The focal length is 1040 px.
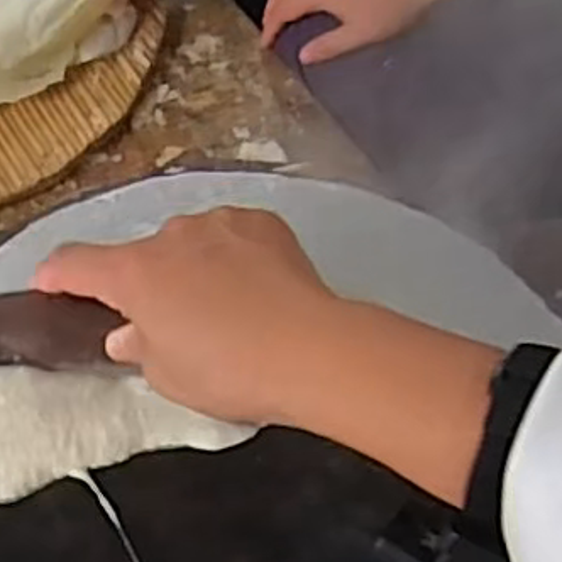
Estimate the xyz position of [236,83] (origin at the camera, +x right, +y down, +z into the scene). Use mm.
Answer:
(-36, -153, 828)

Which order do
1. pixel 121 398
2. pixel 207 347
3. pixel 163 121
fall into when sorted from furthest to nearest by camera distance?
pixel 163 121
pixel 121 398
pixel 207 347

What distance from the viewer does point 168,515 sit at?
454mm

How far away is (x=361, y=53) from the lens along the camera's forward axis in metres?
0.81

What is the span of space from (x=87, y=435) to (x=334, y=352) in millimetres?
151

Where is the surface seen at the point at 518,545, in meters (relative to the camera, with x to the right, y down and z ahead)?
(0.074, 0.083, 0.328)

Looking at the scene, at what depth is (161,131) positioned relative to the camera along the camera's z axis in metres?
0.79

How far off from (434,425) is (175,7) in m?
0.60

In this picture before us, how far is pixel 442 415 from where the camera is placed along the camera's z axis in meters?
0.34

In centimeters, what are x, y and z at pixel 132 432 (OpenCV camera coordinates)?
(-6.8, 7.0, 47.1)

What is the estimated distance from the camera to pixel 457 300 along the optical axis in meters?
0.54

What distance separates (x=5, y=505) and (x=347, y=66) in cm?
48.2

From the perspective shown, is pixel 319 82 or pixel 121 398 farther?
pixel 319 82

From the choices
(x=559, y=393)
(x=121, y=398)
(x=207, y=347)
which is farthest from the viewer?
(x=121, y=398)

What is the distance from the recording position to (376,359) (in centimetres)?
36.2

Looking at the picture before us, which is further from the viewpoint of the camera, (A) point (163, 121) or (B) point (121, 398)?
(A) point (163, 121)

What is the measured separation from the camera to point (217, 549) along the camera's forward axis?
44.7 centimetres

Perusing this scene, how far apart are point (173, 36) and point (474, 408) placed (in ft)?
1.90

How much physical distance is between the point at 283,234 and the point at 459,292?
15.6 cm

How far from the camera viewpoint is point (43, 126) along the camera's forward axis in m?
0.76

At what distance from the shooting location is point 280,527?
0.45m

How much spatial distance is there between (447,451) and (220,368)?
0.09 m
